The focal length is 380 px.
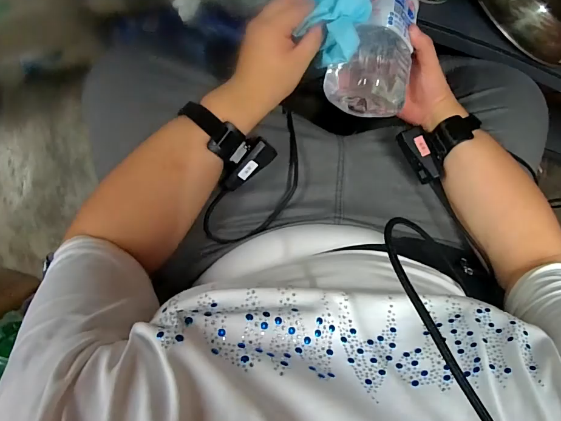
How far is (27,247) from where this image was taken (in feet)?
3.519

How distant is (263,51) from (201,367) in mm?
294

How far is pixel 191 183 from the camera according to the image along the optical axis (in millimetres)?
394

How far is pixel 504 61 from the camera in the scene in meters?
0.511

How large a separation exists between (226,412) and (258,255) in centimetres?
23.6

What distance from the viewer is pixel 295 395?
0.629 feet

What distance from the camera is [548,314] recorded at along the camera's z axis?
0.880 ft

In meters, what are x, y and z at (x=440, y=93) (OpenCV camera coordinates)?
(0.191, -0.147, 0.413)

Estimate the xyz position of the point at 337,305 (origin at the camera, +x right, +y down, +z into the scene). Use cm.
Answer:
(4.0, 6.8, 25.7)

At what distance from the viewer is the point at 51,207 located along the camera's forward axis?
1.065 meters

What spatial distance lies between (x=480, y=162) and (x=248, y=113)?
0.271 metres

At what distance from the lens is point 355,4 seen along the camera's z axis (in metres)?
0.332

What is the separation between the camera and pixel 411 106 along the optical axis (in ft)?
1.446

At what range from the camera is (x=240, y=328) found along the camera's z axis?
0.222 meters

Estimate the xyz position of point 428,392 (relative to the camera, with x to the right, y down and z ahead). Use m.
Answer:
(0.092, 0.116, 0.204)
